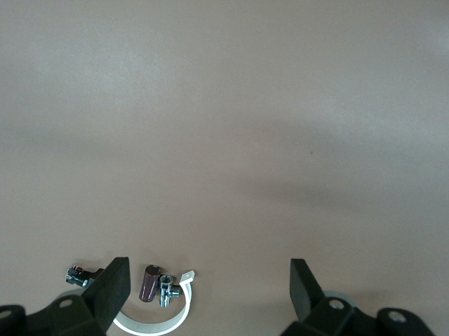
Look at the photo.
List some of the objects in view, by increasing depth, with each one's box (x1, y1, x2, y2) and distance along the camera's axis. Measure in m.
dark brown cylinder: [139, 265, 161, 302], 0.492 m
black metal connector: [65, 265, 104, 288], 0.494 m
silver metal fitting: [159, 274, 181, 307], 0.502 m

